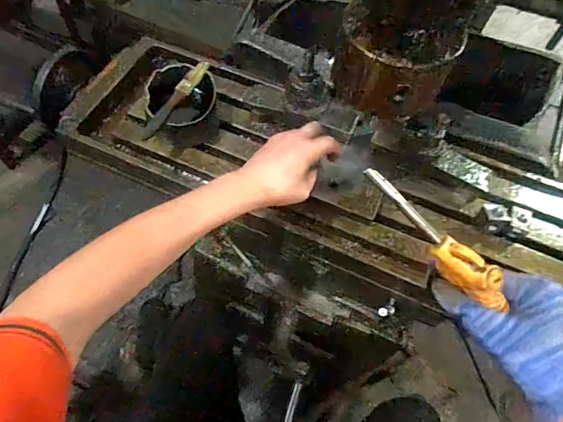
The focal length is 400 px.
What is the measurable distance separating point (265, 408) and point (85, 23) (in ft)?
4.841

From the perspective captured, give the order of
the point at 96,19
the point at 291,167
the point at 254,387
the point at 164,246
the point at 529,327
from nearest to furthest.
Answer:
the point at 529,327 < the point at 164,246 < the point at 291,167 < the point at 254,387 < the point at 96,19

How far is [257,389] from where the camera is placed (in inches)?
25.81

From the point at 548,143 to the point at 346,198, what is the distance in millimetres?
319

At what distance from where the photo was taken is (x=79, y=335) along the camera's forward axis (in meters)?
0.313

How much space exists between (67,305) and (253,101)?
1.343 ft

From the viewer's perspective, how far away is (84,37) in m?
1.463

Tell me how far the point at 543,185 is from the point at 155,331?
63.1 cm

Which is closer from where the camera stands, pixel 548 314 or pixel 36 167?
pixel 548 314

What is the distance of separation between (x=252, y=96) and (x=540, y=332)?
0.463 m

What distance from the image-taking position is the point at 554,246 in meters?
0.536

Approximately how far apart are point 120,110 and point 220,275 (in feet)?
1.062

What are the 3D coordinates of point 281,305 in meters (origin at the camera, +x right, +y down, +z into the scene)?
(-0.001, 0.156, 0.670)

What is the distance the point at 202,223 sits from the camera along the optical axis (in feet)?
1.227

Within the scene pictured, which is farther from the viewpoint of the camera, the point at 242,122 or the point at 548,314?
the point at 242,122

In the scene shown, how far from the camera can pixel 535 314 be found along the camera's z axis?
0.299 m

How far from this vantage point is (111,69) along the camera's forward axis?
64.6 centimetres

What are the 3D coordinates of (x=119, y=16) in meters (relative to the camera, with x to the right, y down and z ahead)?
(-0.626, -0.749, 1.511)

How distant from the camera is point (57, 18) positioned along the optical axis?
1367mm

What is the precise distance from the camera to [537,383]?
294 millimetres

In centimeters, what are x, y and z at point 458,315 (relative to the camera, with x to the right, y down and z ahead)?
(13.4, 8.0, 31.7)

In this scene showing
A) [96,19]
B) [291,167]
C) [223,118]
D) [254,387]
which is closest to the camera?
[291,167]

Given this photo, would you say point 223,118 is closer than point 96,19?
Yes
